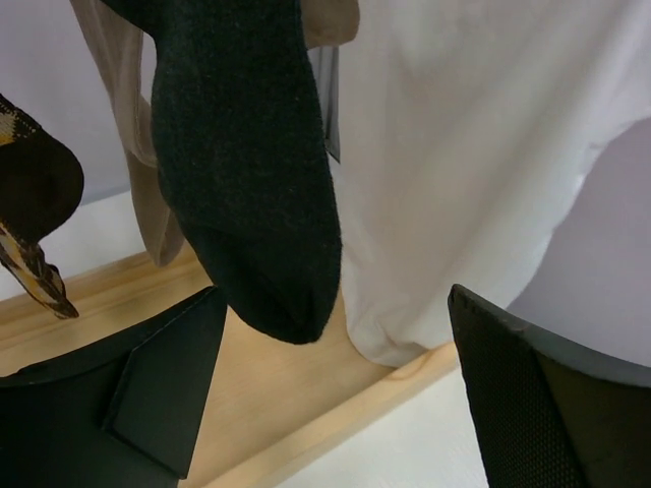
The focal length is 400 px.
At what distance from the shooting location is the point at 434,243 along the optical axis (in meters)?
0.271

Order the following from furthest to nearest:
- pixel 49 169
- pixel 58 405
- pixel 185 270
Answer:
pixel 185 270 → pixel 49 169 → pixel 58 405

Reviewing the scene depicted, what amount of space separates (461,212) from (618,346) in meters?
0.246

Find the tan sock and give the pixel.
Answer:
(142, 183)

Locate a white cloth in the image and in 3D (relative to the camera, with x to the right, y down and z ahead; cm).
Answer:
(478, 153), at (7.9, -4.9, 21.1)

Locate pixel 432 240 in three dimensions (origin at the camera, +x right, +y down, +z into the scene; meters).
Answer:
(0.070, -0.003, 0.274)

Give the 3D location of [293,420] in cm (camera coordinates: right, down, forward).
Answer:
(-3.2, 15.1, 34.0)

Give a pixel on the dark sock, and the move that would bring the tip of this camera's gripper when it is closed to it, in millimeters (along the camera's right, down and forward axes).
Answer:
(254, 183), offset (-24, -38, -27)

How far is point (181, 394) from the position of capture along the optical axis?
110 mm

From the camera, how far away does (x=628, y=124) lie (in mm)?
164

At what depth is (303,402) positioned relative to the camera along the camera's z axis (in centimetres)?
35.1

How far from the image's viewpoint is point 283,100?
10.4 cm

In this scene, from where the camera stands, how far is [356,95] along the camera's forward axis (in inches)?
13.32

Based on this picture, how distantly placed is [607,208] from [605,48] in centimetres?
25.2

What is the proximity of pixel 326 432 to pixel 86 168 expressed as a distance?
16.95 inches

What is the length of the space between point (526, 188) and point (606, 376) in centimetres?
13.9

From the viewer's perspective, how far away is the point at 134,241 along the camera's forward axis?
0.459 metres

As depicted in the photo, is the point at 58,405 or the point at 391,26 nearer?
the point at 58,405

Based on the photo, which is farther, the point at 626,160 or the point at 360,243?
the point at 360,243

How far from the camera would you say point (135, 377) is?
8.6 centimetres
